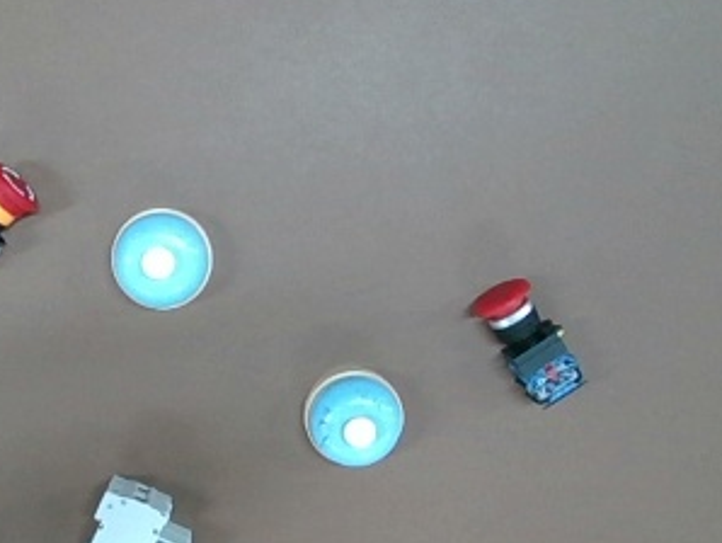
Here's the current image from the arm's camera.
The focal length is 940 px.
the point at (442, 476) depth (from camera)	0.630 m
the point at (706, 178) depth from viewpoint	0.629 m
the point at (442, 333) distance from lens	0.620 m
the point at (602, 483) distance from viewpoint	0.642 m
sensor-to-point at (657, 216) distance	0.628 m
